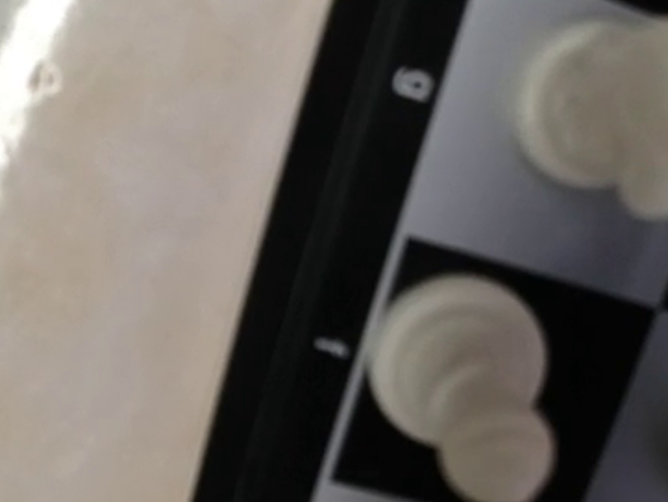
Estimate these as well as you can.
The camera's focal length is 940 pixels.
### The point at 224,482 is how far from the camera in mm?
112 mm

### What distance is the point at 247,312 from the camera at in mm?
110 mm

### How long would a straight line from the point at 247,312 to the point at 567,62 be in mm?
46 mm

